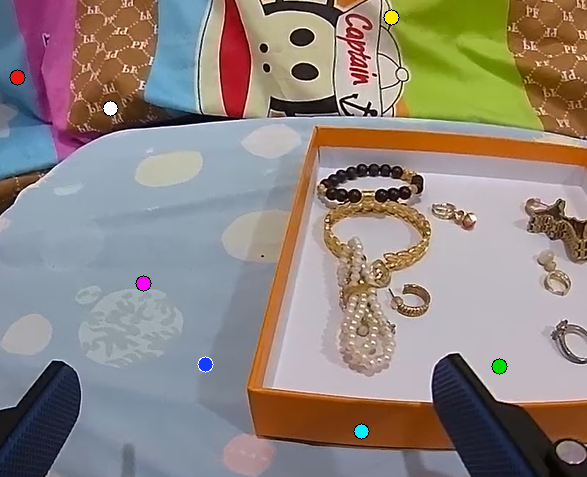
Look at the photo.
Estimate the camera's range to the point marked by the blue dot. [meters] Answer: That's 0.181 m.
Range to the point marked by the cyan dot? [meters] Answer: Approximately 0.141 m.
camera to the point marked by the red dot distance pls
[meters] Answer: It's roughly 0.433 m from the lens.
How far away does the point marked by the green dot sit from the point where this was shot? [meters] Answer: 0.173 m, roughly.
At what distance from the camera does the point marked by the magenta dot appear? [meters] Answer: About 0.221 m.
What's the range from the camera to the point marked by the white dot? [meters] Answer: 0.445 m.
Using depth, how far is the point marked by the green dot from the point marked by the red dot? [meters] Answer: ~0.543 m
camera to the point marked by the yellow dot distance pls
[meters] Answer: The depth is 0.414 m.
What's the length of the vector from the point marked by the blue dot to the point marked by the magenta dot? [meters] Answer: Around 0.064 m, point to point.
